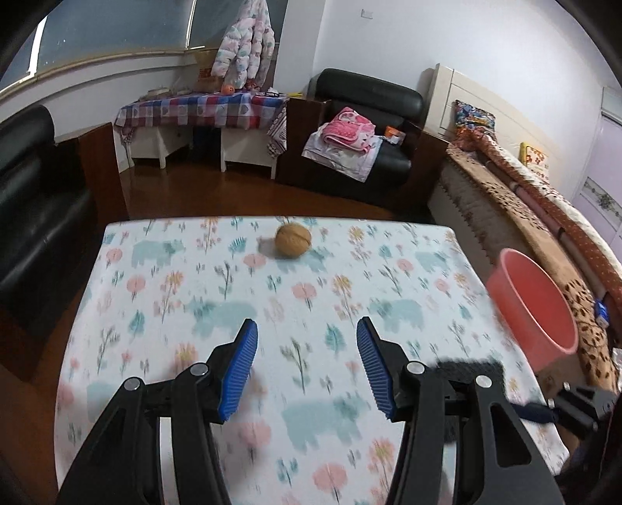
What's the distance to pixel x=367, y=149 from the camera position? No need to be exact.

113 cm

What is the direct line distance between pixel x=367, y=149 and the ball at pixel x=294, y=241? No need to be exact.

111 cm

Who is nearer to the camera, the ball at pixel x=294, y=241 or pixel x=436, y=156?

the ball at pixel x=294, y=241

Looking at this photo, what's the depth of pixel x=141, y=91? No need to be exact.

117 cm

Based on this photo, what's the distance between pixel x=488, y=330 and pixel x=262, y=66? No need to be exact.

183 cm

Compute the norm of the vector from pixel x=436, y=156 to pixel x=141, y=91. No need to be exact.

218 cm

